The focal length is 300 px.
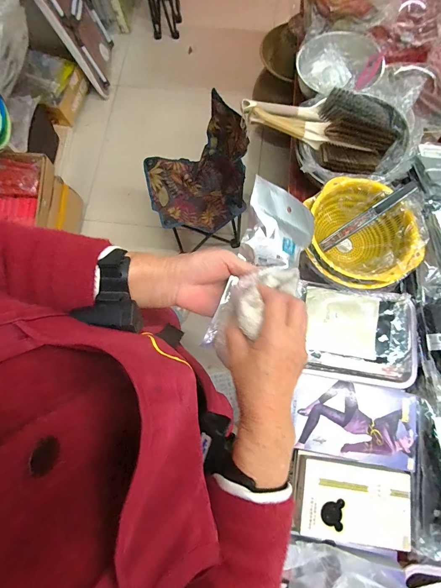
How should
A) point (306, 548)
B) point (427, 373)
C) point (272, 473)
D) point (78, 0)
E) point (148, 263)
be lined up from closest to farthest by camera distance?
1. point (272, 473)
2. point (148, 263)
3. point (306, 548)
4. point (427, 373)
5. point (78, 0)

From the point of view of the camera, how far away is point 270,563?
0.246m

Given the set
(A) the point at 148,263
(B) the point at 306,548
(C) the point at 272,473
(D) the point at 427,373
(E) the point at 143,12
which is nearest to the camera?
(C) the point at 272,473

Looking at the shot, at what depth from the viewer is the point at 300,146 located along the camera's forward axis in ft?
2.737

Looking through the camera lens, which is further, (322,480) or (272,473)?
(322,480)

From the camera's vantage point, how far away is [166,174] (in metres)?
1.121

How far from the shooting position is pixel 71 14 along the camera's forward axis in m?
1.348

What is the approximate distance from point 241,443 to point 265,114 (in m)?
0.805

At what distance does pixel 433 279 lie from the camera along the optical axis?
712 millimetres

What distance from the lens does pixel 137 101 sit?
1.633m

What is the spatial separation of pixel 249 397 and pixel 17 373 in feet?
0.626

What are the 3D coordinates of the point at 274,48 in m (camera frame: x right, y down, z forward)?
(0.217, -0.995, 1.220)

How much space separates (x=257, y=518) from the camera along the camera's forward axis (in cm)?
26.1

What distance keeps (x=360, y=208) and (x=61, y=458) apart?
0.824 metres

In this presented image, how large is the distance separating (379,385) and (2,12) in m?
1.600

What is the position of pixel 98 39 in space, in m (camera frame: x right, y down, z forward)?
(-0.625, -1.301, 1.535)

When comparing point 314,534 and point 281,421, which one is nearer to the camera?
point 281,421

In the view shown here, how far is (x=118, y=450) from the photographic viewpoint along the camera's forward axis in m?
0.197

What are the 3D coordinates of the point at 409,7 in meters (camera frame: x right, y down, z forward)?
(0.669, -1.015, 1.064)

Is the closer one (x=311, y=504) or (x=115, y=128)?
(x=311, y=504)

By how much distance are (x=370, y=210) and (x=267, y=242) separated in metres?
0.520

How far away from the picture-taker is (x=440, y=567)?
59.1 centimetres

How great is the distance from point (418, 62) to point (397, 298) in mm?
828
